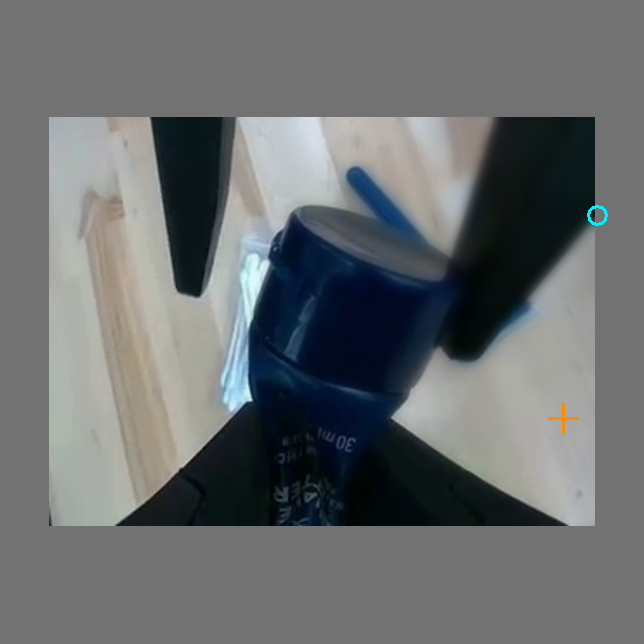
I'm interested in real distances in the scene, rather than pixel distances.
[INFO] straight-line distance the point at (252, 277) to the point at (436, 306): 24cm
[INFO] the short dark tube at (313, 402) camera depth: 8cm
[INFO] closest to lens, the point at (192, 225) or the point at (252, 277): The point at (192, 225)
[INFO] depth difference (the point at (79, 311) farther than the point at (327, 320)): 27cm
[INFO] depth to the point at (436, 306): 8cm
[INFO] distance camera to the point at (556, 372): 26cm
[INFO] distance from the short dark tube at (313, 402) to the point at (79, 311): 31cm
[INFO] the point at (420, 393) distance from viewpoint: 27cm
